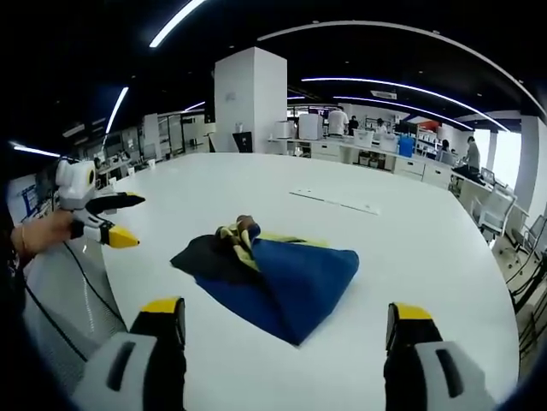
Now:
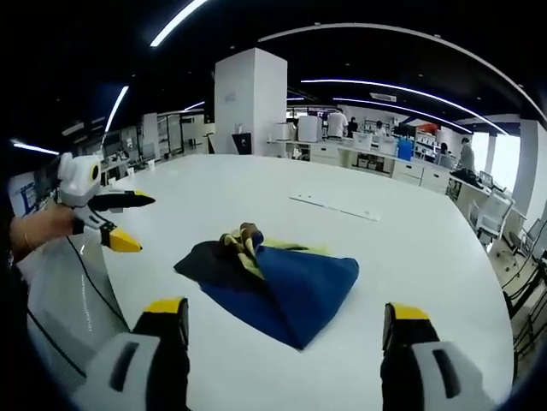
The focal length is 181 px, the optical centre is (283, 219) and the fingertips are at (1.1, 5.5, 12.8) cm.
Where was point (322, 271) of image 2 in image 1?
[321, 263]
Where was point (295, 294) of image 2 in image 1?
[292, 286]
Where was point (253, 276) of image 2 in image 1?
[248, 268]
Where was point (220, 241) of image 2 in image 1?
[216, 234]
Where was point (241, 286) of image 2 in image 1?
[237, 279]
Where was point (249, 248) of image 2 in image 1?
[245, 240]
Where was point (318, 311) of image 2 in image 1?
[316, 305]
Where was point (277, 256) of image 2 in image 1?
[274, 249]
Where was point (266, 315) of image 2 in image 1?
[261, 309]
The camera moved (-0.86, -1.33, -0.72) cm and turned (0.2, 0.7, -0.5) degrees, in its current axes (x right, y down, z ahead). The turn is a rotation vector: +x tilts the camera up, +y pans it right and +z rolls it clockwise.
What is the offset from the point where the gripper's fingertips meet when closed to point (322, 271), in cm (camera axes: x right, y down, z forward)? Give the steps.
Match in image 1: (321, 263)
Lens distortion: small
With the camera's turn undone = (321, 263) rotated by (-0.2, -0.7, 0.5) degrees = (318, 264)
Parallax in y = 264 - 271 = -7 px, too small to triangulate
Depth ≈ 25.5 cm
Right of the camera ≈ 5.8 cm
Down from the camera ≈ 7.7 cm
Offset = (right, down, depth) - fingertips = (5.8, 7.7, 25.5) - (1.1, 5.5, 12.8) = (4.7, 2.2, 12.7) cm
If I closed now, would that point be between the fingertips? no
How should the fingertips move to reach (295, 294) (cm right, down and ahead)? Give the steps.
Match in image 1: (292, 286)
Lens distortion: small
With the camera's turn undone = (292, 286) rotated by (-0.2, -0.7, 0.5) degrees = (289, 287)
Parallax in y = 287 - 294 = -7 px, too small to triangulate
Depth ≈ 23.1 cm
Right of the camera ≈ 1.6 cm
Down from the camera ≈ 10.2 cm
Offset = (right, down, depth) - fingertips = (1.6, 10.2, 23.1) - (1.1, 5.5, 12.8) = (0.5, 4.7, 10.3) cm
If I closed now, would that point be between the fingertips? no
